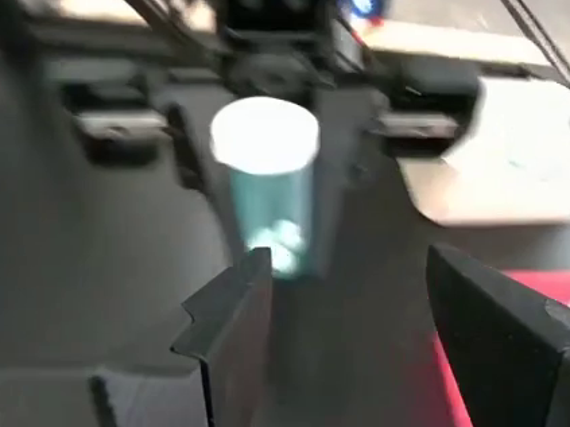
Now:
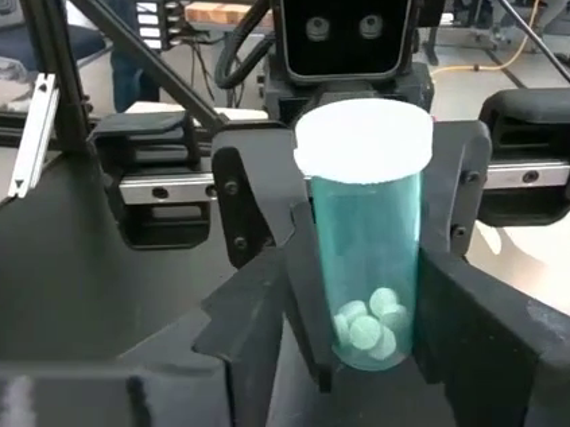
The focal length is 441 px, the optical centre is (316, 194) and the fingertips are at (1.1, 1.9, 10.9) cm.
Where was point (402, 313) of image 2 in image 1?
[303, 243]
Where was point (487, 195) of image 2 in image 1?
[394, 134]
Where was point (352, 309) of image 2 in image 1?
[261, 234]
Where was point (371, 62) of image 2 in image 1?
[297, 24]
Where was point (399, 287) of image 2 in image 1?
[298, 224]
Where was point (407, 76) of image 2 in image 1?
[329, 36]
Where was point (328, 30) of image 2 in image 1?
[260, 1]
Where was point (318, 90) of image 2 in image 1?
[250, 49]
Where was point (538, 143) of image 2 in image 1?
[435, 95]
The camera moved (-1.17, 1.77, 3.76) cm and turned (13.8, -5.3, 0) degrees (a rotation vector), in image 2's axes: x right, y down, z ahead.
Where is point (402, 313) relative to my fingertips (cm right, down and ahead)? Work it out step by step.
Match in image 1: (303, 243)
Lens distortion: small
Corrected for the turn = (303, 243) rotated by (-13.8, 5.3, 0) degrees = (344, 356)
Shift in x = 344 - 402 = -58 px
Pixels from centre = 344 - 316 = 28 px
Depth = (focal length * move right - pixels from centre * move ahead) / shift = (441 * (-1.17) - 28 * 3.76) / (-58) = (-515.97 - 105.28) / (-58) = -621.25 / (-58) = 10.7 cm
Right of the camera = (x - centre x) * depth / focal length = (402 - 316) * 10.7 / 441 = 2.1 cm
Down from the camera = (y - centre y) * depth / focal length = (313 - 194) * 10.7 / 441 = 2.9 cm
From the fingertips = (right, down, depth) - fingertips = (2.1, 2.9, 10.7) - (1.1, 1.9, 10.9) = (1.0, 1.0, -0.2) cm
Between the fingers? yes
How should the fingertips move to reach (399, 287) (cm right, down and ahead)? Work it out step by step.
Match in image 1: (298, 224)
Lens distortion: small
Corrected for the turn = (298, 224) rotated by (-13.8, 5.3, 0) degrees = (339, 335)
Shift in x = 339 - 399 = -60 px
Pixels from centre = 339 - 316 = 23 px
Depth = (focal length * move right - pixels from centre * move ahead) / shift = (441 * (-1.17) - 23 * 3.76) / (-60) = (-515.97 - 86.48) / (-60) = -602.45 / (-60) = 10.0 cm
Right of the camera = (x - centre x) * depth / focal length = (399 - 316) * 10.0 / 441 = 1.9 cm
Down from the camera = (y - centre y) * depth / focal length = (287 - 194) * 10.0 / 441 = 2.1 cm
From the fingertips = (right, down, depth) - fingertips = (1.9, 2.1, 10.0) - (1.1, 1.9, 10.9) = (0.8, 0.2, -0.9) cm
Between the fingers? yes
